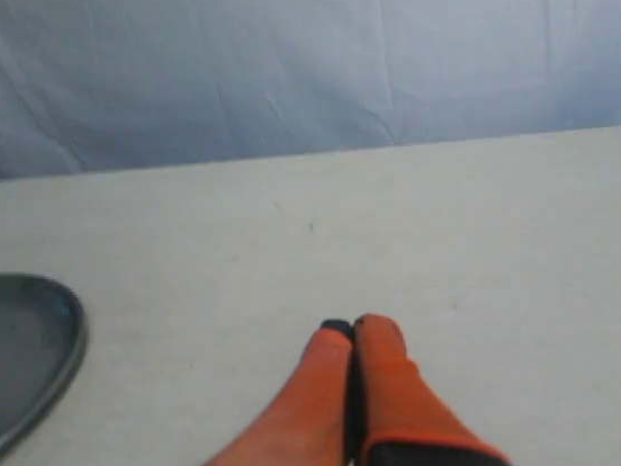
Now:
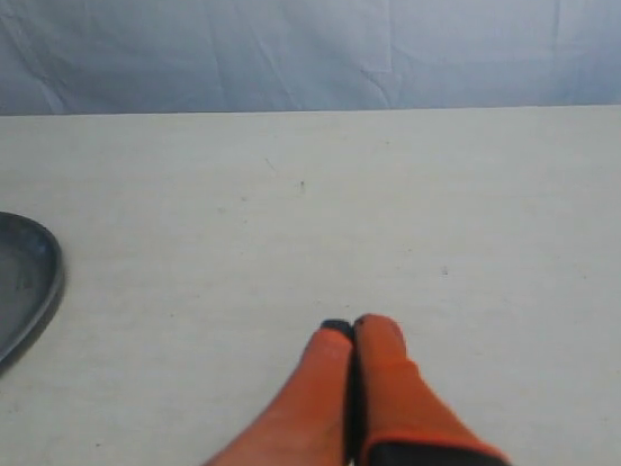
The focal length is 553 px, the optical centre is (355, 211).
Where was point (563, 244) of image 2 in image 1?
[568, 269]
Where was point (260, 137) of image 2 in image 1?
[268, 183]
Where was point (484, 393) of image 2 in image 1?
[498, 424]
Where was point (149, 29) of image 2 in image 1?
[157, 87]
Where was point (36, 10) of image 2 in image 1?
[50, 77]
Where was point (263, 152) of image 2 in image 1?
[272, 197]
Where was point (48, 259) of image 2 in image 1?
[71, 316]
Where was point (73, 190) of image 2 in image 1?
[92, 247]
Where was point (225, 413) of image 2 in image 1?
hidden
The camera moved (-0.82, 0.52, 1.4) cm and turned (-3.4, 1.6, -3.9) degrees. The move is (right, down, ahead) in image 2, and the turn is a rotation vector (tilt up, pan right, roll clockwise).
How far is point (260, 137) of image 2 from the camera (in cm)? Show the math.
Same point in image 1: (268, 183)
Lens distortion: small
Corrected for the turn = (268, 183) rotated by (3.4, -1.6, 3.9) degrees = (255, 143)
Parallax in y = 143 - 137 = 6 px, too small to triangulate
Depth by eye ≈ 63.4 cm
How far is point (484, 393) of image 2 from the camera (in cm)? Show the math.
Same point in image 1: (498, 424)
Lens distortion: small
Corrected for the turn = (498, 424) rotated by (3.4, -1.6, 3.9) degrees = (466, 394)
Parallax in x = 466 - 484 = -18 px
Pixels from centre = 466 - 355 = 111 px
Depth = (focal length × move right - pixels from centre × move ahead) / parallax = (553 × (-0.82) - 111 × 1.4) / (-18) = (-453.46 - 155.4) / (-18) = -608.86 / (-18) = 33.8 cm
